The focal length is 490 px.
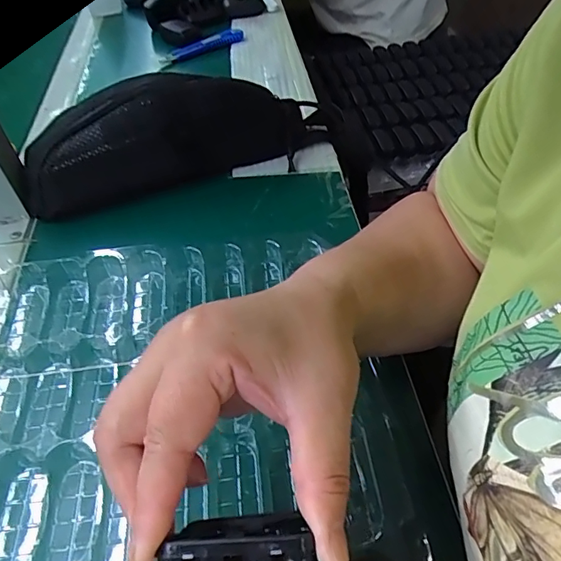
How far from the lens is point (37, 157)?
0.442m

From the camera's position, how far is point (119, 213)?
1.493 ft

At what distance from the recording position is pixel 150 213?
0.455 metres

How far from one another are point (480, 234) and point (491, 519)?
0.148m

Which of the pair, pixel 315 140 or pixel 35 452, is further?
pixel 315 140

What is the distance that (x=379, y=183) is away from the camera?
0.735 m

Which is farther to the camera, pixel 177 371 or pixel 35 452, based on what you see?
pixel 35 452

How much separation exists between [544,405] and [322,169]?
13.60 inches

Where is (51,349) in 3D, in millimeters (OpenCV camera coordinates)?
(-166, 50, 355)

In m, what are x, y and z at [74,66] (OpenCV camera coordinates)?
(-0.291, -0.301, 0.690)

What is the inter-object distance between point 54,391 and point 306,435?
0.734ft

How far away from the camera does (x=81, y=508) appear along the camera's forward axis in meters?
0.285

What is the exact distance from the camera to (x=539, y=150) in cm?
21.5

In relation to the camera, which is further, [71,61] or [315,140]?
[71,61]

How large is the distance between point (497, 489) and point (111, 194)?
0.383 meters

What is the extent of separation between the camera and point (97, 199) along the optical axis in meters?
0.449

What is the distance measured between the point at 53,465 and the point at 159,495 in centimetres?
16.3

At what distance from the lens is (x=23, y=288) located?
400mm

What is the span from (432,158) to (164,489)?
0.667 meters

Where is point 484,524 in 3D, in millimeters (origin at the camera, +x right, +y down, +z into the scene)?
(87, 105, 210)

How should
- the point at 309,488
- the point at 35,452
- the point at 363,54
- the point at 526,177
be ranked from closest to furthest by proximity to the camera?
the point at 309,488, the point at 526,177, the point at 35,452, the point at 363,54

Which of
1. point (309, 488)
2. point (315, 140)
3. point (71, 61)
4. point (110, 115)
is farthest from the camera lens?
point (71, 61)

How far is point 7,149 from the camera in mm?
431
